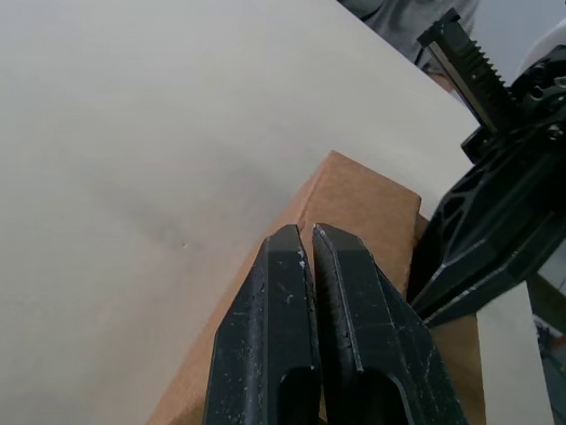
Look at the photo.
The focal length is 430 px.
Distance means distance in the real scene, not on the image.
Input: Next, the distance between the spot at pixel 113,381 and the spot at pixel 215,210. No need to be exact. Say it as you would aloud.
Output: eight centimetres
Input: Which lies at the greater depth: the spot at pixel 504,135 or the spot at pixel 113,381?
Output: the spot at pixel 504,135
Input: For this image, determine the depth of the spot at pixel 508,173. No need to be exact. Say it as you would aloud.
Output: thirteen centimetres
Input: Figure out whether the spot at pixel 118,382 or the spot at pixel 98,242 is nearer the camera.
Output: the spot at pixel 118,382
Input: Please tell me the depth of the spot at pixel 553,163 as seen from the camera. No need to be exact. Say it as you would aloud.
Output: twelve centimetres
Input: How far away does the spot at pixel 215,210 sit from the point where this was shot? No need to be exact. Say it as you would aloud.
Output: eighteen centimetres
